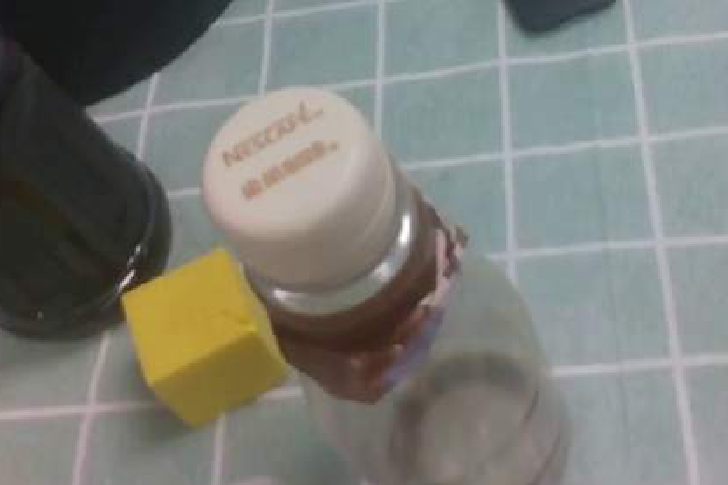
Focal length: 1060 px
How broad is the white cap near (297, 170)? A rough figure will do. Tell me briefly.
That'd be about 32 millimetres.
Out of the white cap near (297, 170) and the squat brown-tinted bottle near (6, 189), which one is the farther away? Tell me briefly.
The squat brown-tinted bottle.
